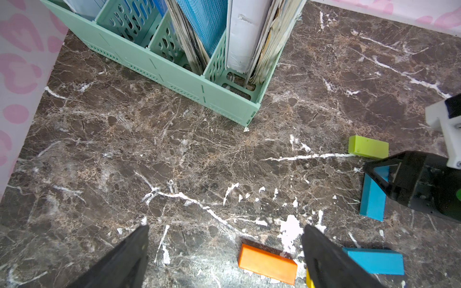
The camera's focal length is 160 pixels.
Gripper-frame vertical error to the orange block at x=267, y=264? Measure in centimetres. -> Down: 18.2 cm
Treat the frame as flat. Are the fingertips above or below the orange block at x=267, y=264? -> Above
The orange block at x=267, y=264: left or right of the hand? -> Right
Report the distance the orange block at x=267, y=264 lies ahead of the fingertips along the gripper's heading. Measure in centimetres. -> 8.3 cm
